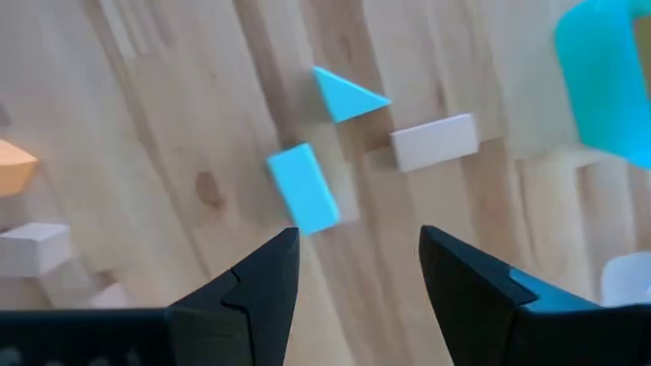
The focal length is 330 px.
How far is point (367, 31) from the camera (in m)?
0.238
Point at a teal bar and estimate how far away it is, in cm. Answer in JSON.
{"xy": [303, 187], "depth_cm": 22.8}
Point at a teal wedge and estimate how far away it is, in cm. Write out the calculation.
Position in the image: (347, 96)
Endpoints: (334, 121), (352, 82)
Apparent span = sqrt((352 - 334)**2 + (121 - 82)**2) = 43 px
Real span ~ 2.8 cm
Depth = focal length * real span / apparent span = 330 * 2.8 / 43 = 21.5 cm
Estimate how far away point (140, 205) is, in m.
0.255
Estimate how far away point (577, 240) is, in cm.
28.5
